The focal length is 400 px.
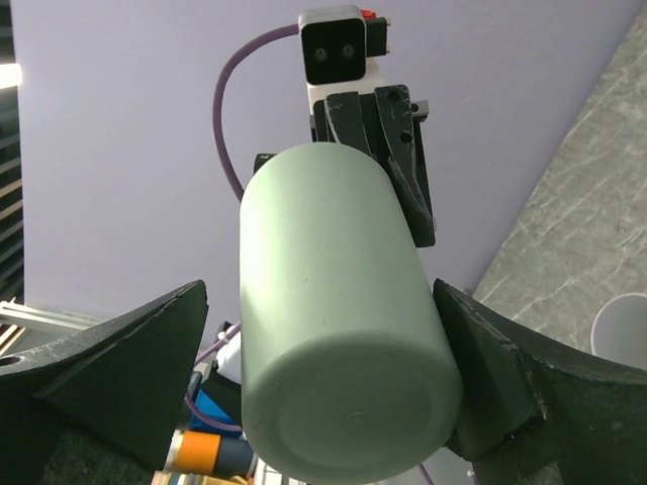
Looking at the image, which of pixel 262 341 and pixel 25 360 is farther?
pixel 262 341

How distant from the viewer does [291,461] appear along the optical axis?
0.113 meters

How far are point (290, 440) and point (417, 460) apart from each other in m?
0.039

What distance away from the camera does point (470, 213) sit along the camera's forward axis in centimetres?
72.9

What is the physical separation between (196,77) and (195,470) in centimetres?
256.3

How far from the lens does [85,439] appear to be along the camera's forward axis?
0.077 metres

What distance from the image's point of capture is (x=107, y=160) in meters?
0.678

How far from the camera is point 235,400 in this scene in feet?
1.535

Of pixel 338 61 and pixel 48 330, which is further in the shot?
pixel 48 330

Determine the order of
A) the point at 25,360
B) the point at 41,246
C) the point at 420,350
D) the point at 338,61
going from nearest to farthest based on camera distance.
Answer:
1. the point at 25,360
2. the point at 420,350
3. the point at 338,61
4. the point at 41,246

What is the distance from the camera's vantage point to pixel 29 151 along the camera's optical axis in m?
0.671

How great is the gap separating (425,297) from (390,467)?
0.052 m

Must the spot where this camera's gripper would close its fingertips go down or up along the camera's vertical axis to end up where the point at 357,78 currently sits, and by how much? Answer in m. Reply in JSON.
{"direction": "up", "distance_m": 0.129}

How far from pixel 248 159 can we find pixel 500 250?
49.0 cm

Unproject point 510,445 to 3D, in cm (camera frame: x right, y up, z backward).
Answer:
(3.7, -4.3, -8.2)

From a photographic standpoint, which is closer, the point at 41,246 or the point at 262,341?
the point at 262,341

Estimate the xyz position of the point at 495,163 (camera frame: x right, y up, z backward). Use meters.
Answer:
(0.285, 0.133, -0.682)

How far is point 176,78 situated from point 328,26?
1.489 feet

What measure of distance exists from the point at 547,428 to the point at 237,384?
44.6 cm

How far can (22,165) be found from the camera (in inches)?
26.94

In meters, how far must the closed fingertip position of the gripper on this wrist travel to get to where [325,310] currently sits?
0.046

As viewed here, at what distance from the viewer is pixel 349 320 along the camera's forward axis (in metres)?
0.100

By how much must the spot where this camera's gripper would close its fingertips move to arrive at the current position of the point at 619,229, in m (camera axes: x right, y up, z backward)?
(0.371, 0.032, -0.348)

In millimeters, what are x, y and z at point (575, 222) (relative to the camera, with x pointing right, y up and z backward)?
(356, 26, -572)

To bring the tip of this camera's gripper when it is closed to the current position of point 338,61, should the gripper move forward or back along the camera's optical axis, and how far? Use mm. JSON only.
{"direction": "forward", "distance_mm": 111}

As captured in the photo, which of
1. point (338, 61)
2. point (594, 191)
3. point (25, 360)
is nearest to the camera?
point (25, 360)

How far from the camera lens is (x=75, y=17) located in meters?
0.570
